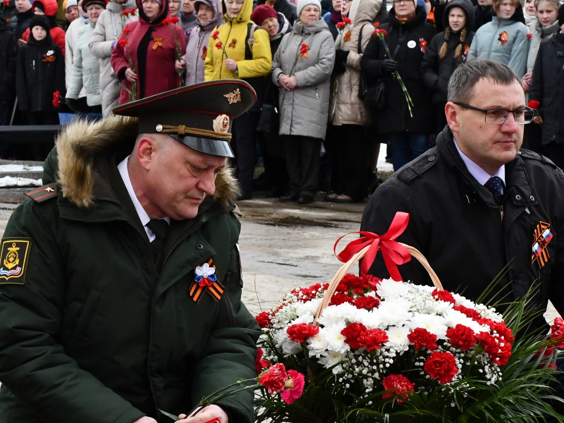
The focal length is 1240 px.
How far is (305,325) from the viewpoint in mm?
2966

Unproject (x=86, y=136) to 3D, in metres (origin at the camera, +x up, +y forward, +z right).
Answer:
(0.19, 3.21, -0.50)

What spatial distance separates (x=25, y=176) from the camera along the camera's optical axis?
15140mm

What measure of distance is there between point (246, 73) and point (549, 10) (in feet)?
10.2

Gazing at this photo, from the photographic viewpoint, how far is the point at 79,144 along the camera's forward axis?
3.16 m

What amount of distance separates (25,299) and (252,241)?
292 inches

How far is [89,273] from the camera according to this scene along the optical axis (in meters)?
3.06

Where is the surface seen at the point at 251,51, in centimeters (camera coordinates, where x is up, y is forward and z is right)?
(164, 1283, -31)

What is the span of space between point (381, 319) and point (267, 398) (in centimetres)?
34

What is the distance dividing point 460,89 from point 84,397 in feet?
5.52

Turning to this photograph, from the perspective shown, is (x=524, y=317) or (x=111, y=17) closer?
(x=524, y=317)

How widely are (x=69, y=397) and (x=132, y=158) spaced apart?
25.8 inches

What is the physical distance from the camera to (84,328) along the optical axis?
307cm

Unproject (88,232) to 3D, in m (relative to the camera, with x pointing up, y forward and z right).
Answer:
(-0.05, 3.08, -0.48)

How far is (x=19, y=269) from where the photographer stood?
3.02m

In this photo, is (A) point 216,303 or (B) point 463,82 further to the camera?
(B) point 463,82

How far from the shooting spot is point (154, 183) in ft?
10.4

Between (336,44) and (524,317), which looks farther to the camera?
(336,44)

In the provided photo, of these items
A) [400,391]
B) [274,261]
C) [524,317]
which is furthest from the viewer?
[274,261]

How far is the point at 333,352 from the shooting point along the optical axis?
9.60ft

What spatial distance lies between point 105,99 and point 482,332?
36.9ft

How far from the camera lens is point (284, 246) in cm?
1017

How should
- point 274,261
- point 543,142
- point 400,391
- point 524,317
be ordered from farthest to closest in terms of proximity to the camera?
point 543,142
point 274,261
point 524,317
point 400,391
